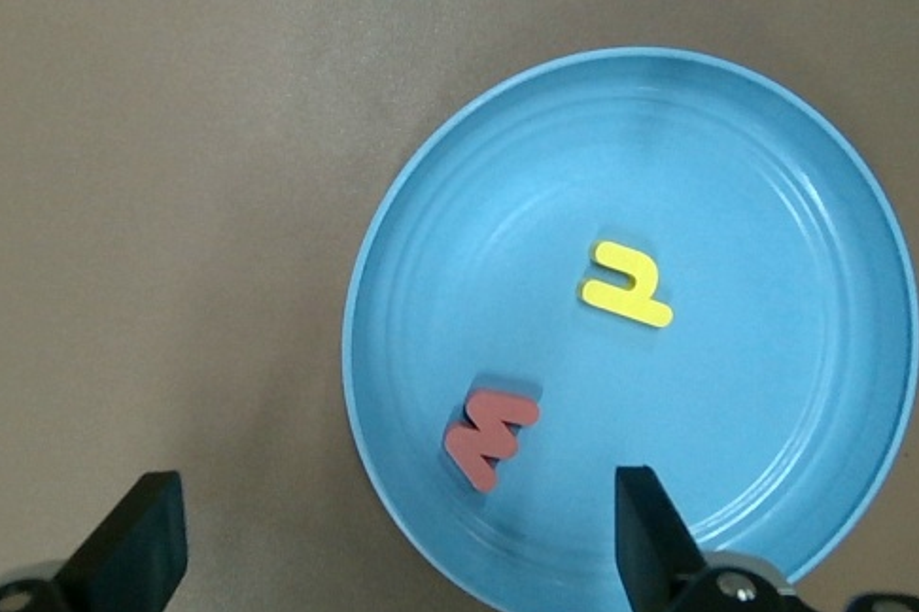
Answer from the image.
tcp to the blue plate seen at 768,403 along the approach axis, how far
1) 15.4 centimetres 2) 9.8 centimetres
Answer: 2)
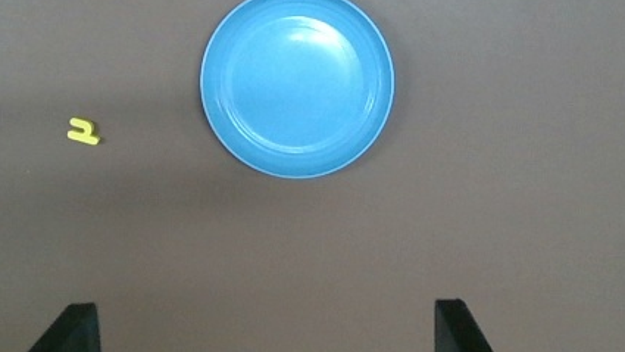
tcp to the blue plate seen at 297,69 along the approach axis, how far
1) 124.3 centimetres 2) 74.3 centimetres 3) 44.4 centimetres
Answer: 3)
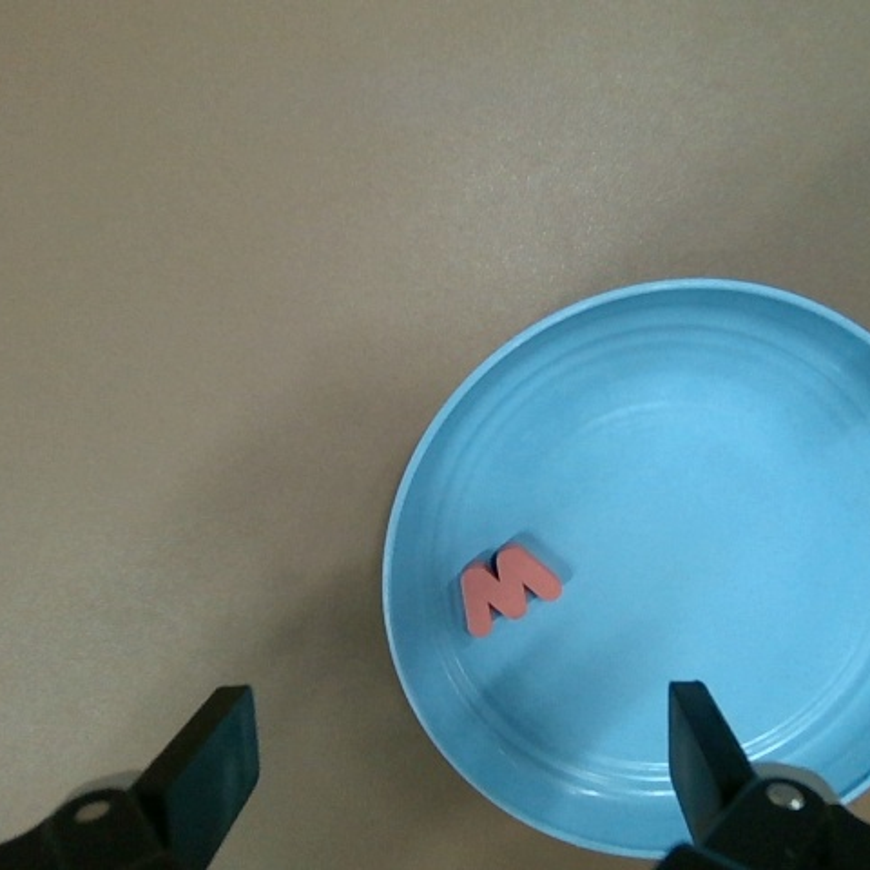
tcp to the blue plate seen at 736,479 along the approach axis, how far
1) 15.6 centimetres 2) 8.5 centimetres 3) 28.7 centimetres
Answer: 2)
